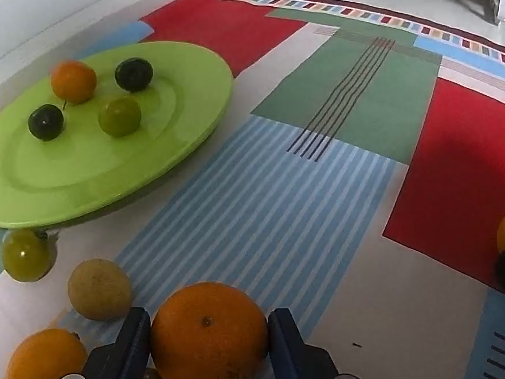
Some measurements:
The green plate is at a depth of 221 mm.
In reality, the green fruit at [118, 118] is 29 mm wide.
